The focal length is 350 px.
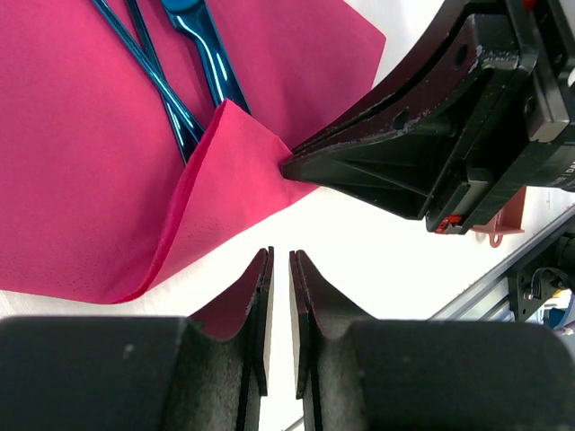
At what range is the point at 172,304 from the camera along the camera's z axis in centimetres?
18.6

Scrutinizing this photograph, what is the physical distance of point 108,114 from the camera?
0.157 m

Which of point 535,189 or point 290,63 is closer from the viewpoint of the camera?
point 290,63

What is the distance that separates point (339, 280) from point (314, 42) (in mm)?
153

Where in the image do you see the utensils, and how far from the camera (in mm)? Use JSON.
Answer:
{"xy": [206, 60], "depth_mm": 166}

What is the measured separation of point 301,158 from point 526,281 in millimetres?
324

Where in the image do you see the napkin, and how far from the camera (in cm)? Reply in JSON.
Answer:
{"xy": [90, 180], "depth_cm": 15.7}

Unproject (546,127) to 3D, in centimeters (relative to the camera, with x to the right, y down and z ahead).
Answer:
(7.7, -2.7, 10.4)

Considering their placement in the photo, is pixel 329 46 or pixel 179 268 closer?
pixel 179 268

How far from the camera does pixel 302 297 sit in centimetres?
9.6

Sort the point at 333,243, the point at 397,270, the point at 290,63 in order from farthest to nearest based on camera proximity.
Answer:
the point at 397,270, the point at 333,243, the point at 290,63

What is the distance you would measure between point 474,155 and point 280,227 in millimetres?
112

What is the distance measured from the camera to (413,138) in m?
0.158

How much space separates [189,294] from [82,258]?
0.182ft

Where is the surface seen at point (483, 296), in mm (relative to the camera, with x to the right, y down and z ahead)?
(196, 80, 351)

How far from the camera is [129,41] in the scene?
0.154 m

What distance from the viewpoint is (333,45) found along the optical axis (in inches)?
8.38

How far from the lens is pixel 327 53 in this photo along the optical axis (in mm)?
211

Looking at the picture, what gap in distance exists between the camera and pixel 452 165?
0.491ft
